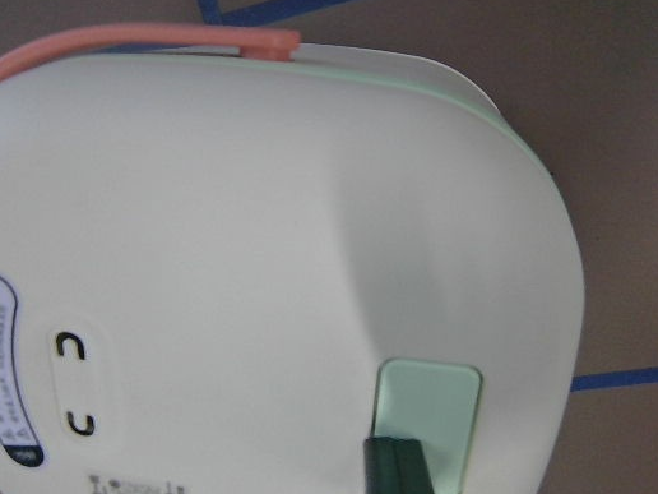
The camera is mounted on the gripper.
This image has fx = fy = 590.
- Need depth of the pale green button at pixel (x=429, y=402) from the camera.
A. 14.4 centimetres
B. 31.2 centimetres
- A
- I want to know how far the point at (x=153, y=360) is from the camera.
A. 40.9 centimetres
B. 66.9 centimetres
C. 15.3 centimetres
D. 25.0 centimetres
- C
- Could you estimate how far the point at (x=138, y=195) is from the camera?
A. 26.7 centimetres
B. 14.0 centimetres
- B
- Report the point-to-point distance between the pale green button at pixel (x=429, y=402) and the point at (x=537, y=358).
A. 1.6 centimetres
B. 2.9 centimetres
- B
